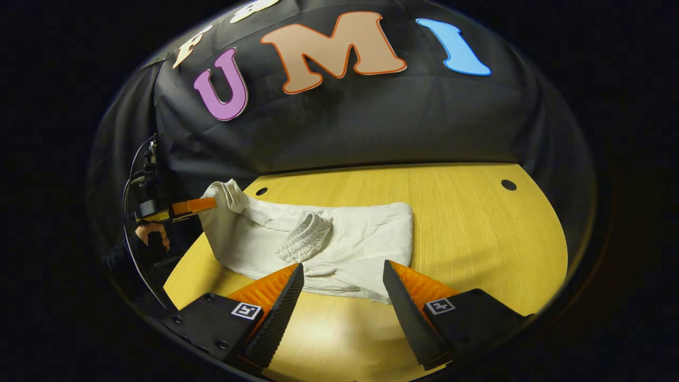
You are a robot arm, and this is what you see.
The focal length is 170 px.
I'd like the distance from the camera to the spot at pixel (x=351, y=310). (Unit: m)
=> 0.203 m
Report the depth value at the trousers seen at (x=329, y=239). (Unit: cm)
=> 32.6 cm
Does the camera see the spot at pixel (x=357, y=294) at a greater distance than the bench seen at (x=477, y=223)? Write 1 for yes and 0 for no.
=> 0
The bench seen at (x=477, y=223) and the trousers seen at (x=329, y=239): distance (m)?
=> 0.316 m
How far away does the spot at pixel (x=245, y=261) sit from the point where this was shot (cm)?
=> 32.6 cm
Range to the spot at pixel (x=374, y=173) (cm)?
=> 52.6 cm
